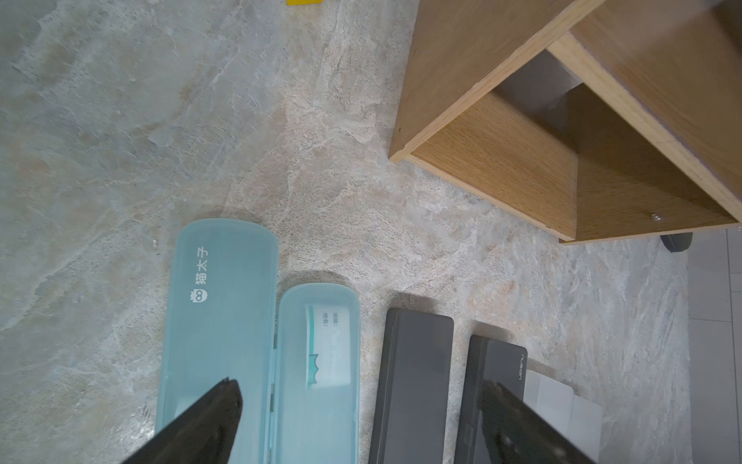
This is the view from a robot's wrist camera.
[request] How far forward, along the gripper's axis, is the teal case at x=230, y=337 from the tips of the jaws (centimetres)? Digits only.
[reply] 8.2
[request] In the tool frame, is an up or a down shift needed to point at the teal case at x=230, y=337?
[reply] down
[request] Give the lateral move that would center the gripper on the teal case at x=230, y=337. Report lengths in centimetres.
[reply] left 9.9
